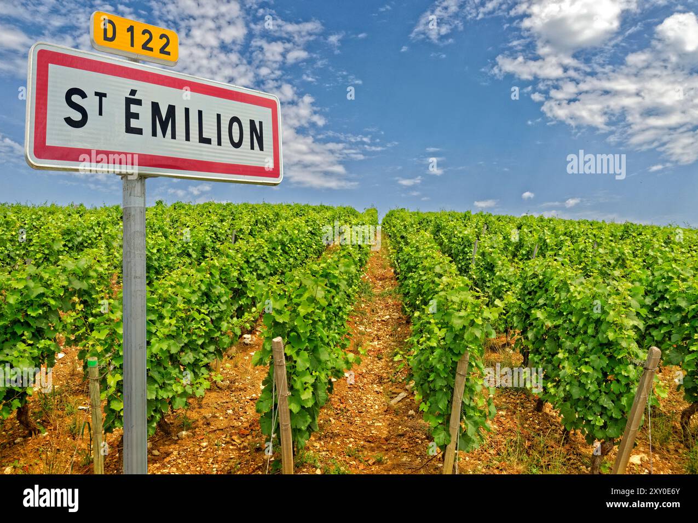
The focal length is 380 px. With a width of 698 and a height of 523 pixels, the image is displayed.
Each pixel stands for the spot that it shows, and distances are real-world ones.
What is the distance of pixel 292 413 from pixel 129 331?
10.2ft

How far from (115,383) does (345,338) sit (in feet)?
11.9

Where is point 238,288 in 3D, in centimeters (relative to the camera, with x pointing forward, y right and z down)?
(823, -241, 59)

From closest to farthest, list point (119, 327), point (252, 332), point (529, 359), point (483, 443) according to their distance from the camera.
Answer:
1. point (119, 327)
2. point (483, 443)
3. point (529, 359)
4. point (252, 332)

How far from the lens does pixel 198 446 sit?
193 inches

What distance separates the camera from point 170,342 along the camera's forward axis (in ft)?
15.4

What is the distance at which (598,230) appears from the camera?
17.5 meters

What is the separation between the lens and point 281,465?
4.27 metres

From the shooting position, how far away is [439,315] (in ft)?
15.8

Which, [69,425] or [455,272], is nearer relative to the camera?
[69,425]

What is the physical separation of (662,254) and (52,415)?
1254 cm

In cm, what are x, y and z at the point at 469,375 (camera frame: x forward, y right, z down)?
(457, 147, 139)

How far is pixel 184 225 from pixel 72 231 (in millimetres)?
3341

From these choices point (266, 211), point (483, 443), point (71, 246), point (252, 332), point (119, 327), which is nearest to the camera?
point (119, 327)

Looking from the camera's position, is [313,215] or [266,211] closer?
[313,215]

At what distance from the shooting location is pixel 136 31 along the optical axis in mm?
1793

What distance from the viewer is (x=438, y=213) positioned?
103ft

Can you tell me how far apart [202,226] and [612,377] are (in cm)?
1173

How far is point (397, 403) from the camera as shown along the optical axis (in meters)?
6.14

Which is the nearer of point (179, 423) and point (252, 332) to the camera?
point (179, 423)

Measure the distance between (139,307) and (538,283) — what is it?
22.5 ft

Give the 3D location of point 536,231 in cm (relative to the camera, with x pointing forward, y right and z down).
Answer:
(1609, 804, -128)

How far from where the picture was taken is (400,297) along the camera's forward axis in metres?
12.0
